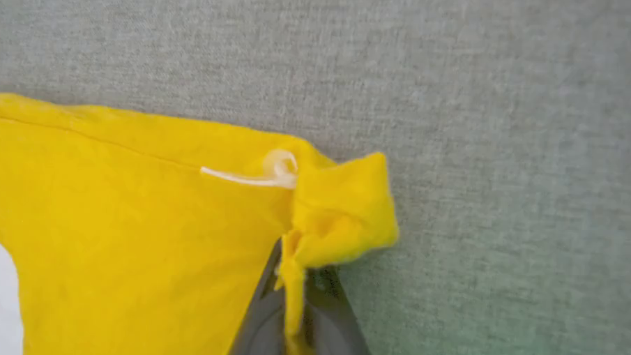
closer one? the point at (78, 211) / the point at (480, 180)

the point at (480, 180)

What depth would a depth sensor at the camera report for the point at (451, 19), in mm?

roughly 102 mm

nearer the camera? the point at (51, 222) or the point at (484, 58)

the point at (484, 58)

